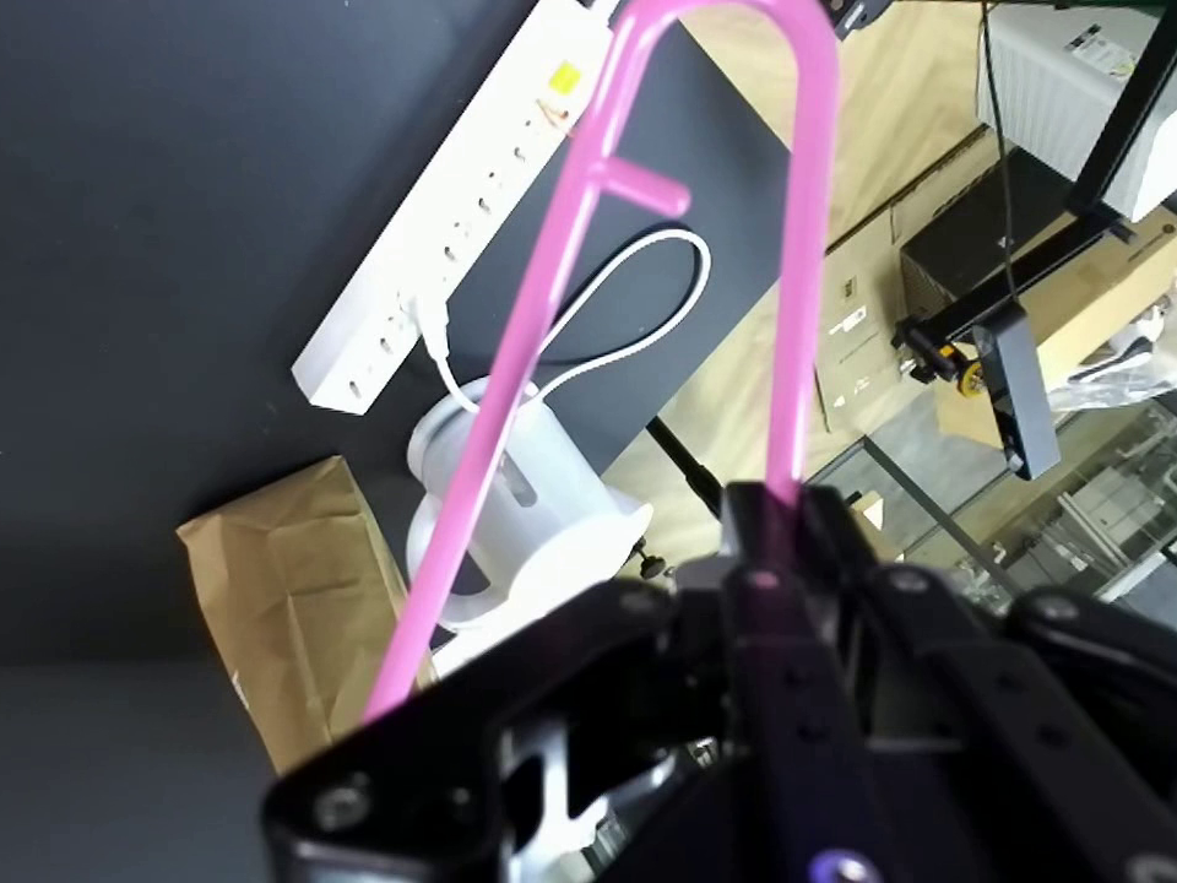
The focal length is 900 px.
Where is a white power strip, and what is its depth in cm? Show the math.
Position in the image: (535, 93)
Opposite edges: (417, 181), (494, 234)
Apparent size = √((494 − 417)² + (234 − 181)²) = 93 px
Real size ≈ 6.2 cm
Depth = focal length × real size ÷ apparent size = 900 × 6.2 ÷ 93 = 60.0 cm
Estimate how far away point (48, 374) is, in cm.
55.7
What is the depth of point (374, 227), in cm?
61.5
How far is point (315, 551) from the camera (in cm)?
66.8
